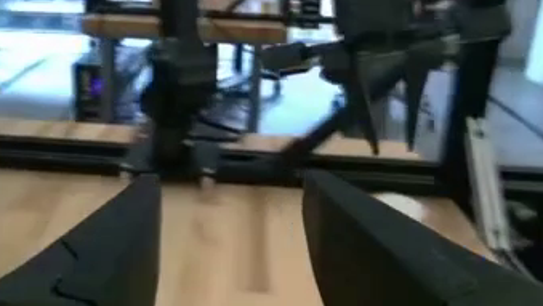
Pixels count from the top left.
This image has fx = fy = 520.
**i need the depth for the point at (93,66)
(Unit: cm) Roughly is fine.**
256 centimetres.

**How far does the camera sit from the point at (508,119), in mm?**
3768 millimetres.

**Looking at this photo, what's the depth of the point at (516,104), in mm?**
4050 millimetres.

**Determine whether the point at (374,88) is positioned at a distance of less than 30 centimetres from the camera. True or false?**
False.

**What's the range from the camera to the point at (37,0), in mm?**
3953 millimetres.

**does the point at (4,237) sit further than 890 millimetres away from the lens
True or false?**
False.

